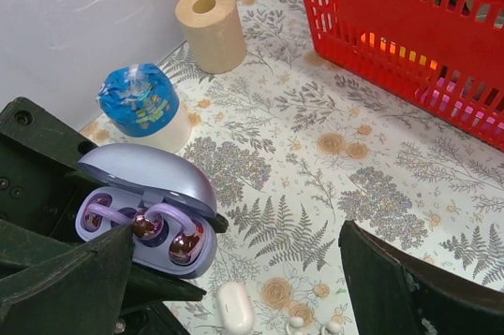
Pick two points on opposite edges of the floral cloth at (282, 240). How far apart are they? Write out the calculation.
Actual span: about 46.1 cm
Edges: (185, 325), (428, 114)
Apparent span = sqrt((428 - 185)^2 + (325 - 114)^2) = 322 px
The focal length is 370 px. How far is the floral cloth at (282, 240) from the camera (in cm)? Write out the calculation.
Depth = focal length * actual span / apparent span = 370 * 46.1 / 322 = 53.0 cm
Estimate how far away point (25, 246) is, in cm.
16.3
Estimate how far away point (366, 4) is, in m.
0.464
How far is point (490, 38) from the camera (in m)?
0.377
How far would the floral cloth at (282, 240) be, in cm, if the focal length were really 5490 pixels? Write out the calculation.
Depth = focal length * actual span / apparent span = 5490 * 46.1 / 322 = 786.0 cm
